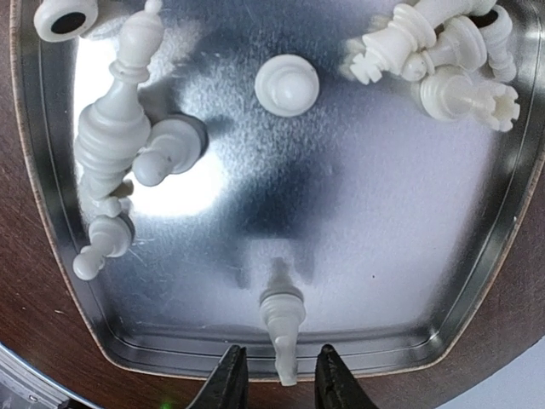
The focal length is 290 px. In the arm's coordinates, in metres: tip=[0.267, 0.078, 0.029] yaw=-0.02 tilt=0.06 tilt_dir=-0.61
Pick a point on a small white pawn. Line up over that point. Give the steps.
Small white pawn: pixel (111, 234)
Where the gripper would land: (281, 357)
Error right in the picture ≈ -0.054 m
Error up in the picture ≈ 0.045 m
Picture right, in the arm's axes = (cos(yaw), sin(yaw)) = (cos(-0.02), sin(-0.02)) = (1.000, -0.020)
Picture up, in the arm's axes = (-sin(yaw), cos(yaw)) = (0.020, 1.000)
Move = error right × picture right + error up × picture up = -0.054 × (1.000, -0.020) + 0.045 × (0.020, 1.000) = (-0.053, 0.046) m
New position = tip + move = (0.267, 0.078) + (-0.053, 0.046) = (0.214, 0.124) m
Distance to move = √((-0.053)² + 0.046²) = 0.070 m
Lined up before the move (within 0.02 m)? 0.070 ≥ 0.02, so no
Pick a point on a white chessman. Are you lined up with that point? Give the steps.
White chessman: pixel (114, 129)
Where the gripper would land: (281, 357)
Error right in the picture ≈ -0.038 m
Error up in the picture ≈ 0.079 m
Picture right, in the arm's axes = (cos(yaw), sin(yaw)) = (cos(-0.02), sin(-0.02)) = (1.000, -0.020)
Picture up, in the arm's axes = (-sin(yaw), cos(yaw)) = (0.020, 1.000)
Move = error right × picture right + error up × picture up = -0.038 × (1.000, -0.020) + 0.079 × (0.020, 1.000) = (-0.036, 0.080) m
New position = tip + move = (0.267, 0.078) + (-0.036, 0.080) = (0.231, 0.158) m
Distance to move = √((-0.036)² + 0.080²) = 0.088 m
Lined up (within 0.02 m)? 0.088 ≥ 0.02, so no
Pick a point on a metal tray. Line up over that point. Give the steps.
Metal tray: pixel (390, 209)
Where the gripper would land: (281, 357)
Error right in the picture ≈ 0.037 m
Error up in the picture ≈ 0.047 m
Picture right, in the arm's axes = (cos(yaw), sin(yaw)) = (cos(-0.02), sin(-0.02)) = (1.000, -0.020)
Picture up, in the arm's axes = (-sin(yaw), cos(yaw)) = (0.020, 1.000)
Move = error right × picture right + error up × picture up = 0.037 × (1.000, -0.020) + 0.047 × (0.020, 1.000) = (0.038, 0.046) m
New position = tip + move = (0.267, 0.078) + (0.038, 0.046) = (0.305, 0.124) m
Distance to move = √(0.038² + 0.046²) = 0.060 m
Lined up before the move (within 0.02 m)? 0.060 ≥ 0.02, so no
